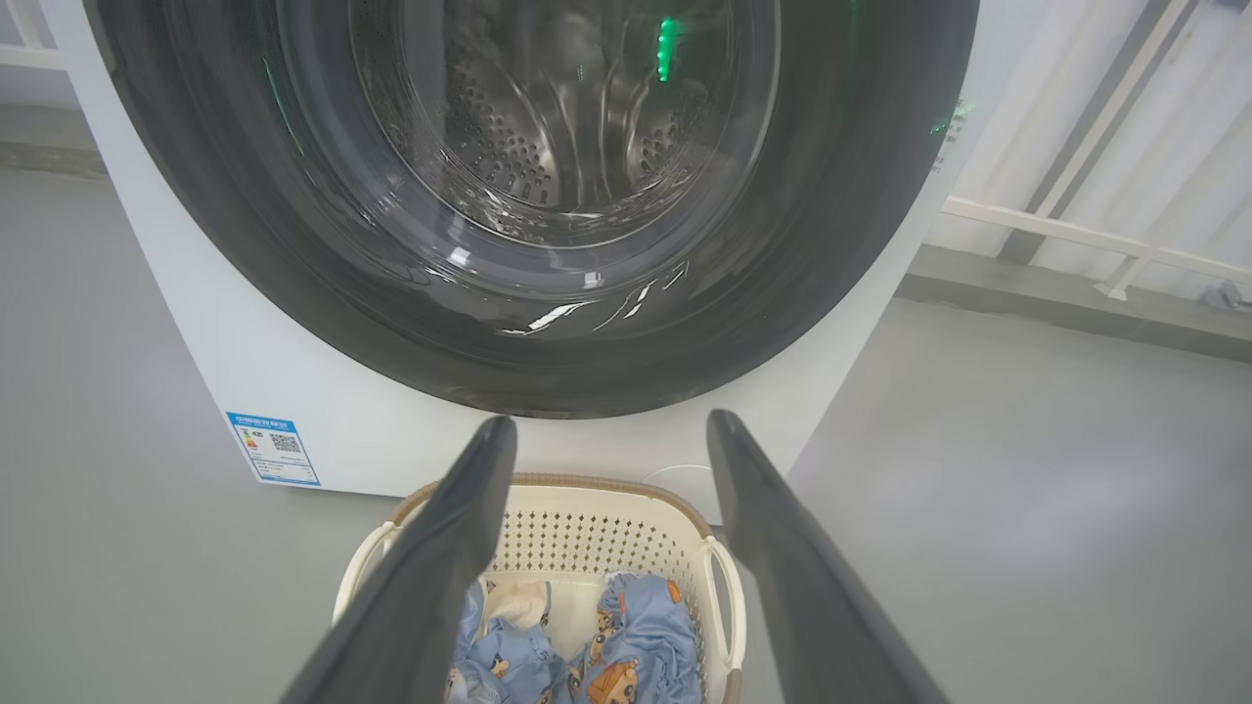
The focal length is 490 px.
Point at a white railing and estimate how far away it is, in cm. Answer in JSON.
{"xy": [1075, 236], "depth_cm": 114.5}
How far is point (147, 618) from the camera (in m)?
0.41
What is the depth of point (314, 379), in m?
0.42
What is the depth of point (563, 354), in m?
0.36
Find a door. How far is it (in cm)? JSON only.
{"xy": [782, 292], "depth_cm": 31.9}
